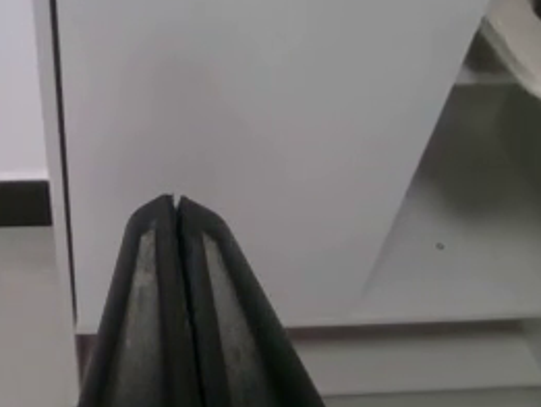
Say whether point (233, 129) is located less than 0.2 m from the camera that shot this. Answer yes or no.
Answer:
No
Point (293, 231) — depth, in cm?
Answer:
47.5 cm
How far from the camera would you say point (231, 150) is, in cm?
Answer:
41.1 cm
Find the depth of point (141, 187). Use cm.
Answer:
41.3 cm
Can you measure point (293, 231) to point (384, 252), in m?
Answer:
0.169 m
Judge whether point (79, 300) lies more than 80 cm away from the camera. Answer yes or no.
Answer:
No
